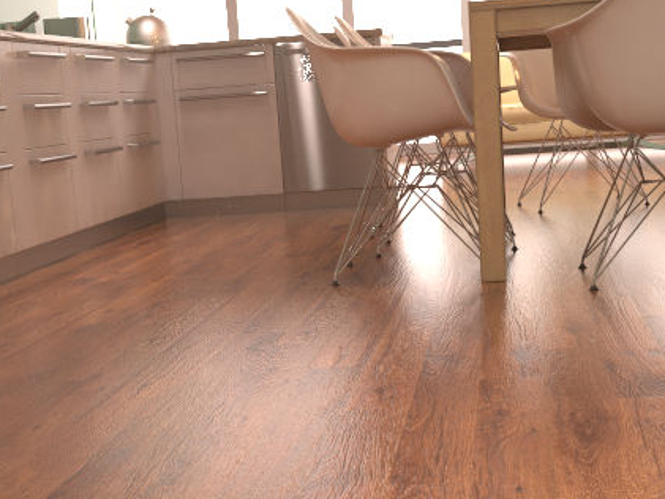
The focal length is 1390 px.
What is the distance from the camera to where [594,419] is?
2.38m

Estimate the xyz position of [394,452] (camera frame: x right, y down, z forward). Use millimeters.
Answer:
(100, 329, 2245)

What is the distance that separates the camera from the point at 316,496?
6.63 ft

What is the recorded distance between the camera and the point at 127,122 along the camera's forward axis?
6815 millimetres

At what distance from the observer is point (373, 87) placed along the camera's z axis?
14.0 ft

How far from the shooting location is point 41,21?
7.84 m

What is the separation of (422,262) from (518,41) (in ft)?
5.43

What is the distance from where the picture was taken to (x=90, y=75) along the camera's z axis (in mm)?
6264

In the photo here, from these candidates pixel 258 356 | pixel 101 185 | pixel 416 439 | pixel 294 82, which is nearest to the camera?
pixel 416 439

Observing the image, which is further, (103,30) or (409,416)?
(103,30)

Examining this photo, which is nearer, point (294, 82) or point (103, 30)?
point (294, 82)

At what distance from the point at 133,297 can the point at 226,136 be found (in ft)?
10.3

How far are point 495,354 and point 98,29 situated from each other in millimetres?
6526

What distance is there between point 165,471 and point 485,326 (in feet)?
4.44

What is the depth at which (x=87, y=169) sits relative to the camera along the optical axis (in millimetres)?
6121

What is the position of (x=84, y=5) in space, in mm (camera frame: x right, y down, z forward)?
(-2209, -2158, 12628)

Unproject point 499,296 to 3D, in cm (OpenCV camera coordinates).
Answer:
(46, 13, 387)

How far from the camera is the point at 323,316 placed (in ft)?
12.2

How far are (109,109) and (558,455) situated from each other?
4682mm

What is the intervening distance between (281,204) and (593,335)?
172 inches

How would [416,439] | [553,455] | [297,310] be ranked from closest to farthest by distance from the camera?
[553,455] < [416,439] < [297,310]

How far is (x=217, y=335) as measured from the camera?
3532 mm
